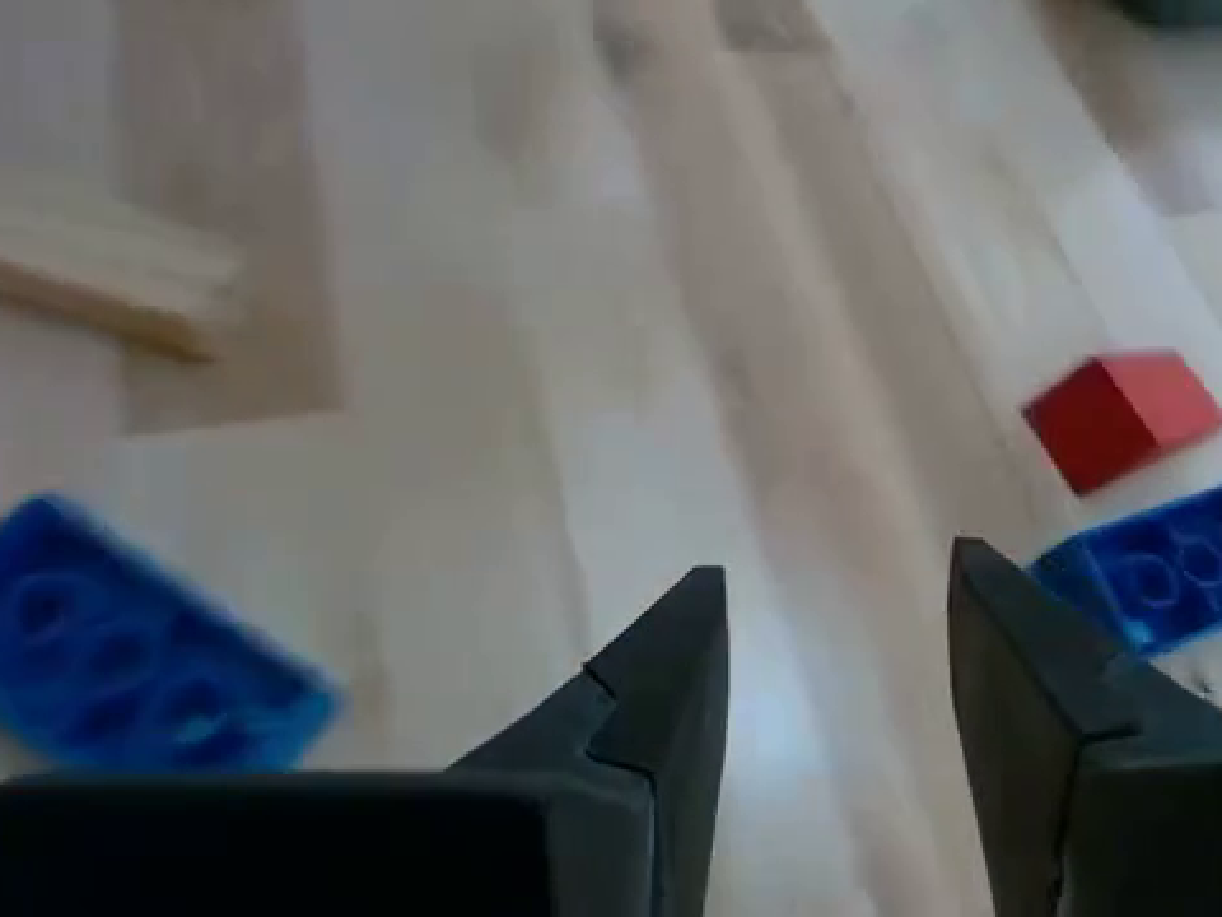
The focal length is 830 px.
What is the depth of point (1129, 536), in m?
0.201
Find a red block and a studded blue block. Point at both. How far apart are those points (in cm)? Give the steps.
Red block: at (1131, 408), depth: about 21.0 cm
Studded blue block: at (80, 645), depth: about 14.0 cm
Difference in the image plane: about 21.9 cm
Depth difference = 21.0 - 14.0 = 7.0 cm
Total distance = sqrt(difference in the image plane^2 + depth difference^2) = sqrt(21.9^2 + 7.0^2) = 23.0 cm
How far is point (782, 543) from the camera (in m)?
0.199
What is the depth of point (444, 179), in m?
0.226
